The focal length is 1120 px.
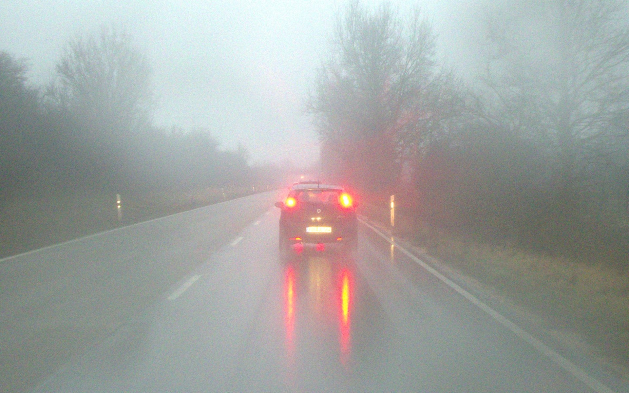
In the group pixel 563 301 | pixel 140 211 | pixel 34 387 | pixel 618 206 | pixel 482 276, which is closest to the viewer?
pixel 34 387

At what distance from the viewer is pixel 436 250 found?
2622 centimetres

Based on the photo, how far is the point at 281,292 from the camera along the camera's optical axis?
74.0 feet

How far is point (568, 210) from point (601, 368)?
18.6 m

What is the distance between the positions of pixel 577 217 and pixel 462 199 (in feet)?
27.8

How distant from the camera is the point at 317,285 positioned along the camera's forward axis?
22.7 m

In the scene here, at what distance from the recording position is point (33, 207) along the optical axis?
37.1m

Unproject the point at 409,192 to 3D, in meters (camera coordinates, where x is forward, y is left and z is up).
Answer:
(38.37, -3.31, 0.02)

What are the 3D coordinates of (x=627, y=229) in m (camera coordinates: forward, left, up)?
(25.62, -7.19, -0.83)

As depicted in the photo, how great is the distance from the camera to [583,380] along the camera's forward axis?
8721 millimetres

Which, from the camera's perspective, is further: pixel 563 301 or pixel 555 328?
pixel 563 301

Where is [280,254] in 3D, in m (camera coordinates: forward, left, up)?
(22.65, 0.64, -1.25)

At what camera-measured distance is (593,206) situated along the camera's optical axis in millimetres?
27032

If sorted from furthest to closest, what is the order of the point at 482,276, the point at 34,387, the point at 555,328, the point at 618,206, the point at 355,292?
the point at 618,206 > the point at 355,292 > the point at 482,276 > the point at 555,328 > the point at 34,387

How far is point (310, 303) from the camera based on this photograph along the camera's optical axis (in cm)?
2265

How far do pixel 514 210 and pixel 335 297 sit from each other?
11.8m

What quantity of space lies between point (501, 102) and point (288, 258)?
24941 millimetres

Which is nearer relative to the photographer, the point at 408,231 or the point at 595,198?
the point at 595,198

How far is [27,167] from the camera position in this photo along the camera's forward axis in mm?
38555

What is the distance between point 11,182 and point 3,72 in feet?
11.7

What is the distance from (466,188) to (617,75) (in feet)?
21.1

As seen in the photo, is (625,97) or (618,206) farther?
(625,97)

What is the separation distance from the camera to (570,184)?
28.4 m
